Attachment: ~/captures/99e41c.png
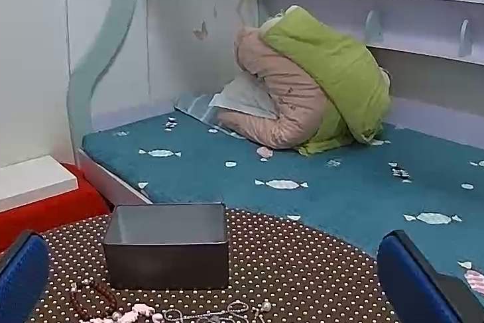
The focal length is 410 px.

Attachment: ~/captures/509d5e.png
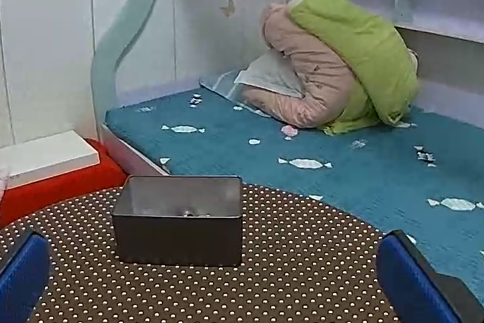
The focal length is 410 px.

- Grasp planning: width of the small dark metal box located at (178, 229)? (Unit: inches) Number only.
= 5.6
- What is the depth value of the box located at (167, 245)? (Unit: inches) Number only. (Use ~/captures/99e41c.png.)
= 17.1
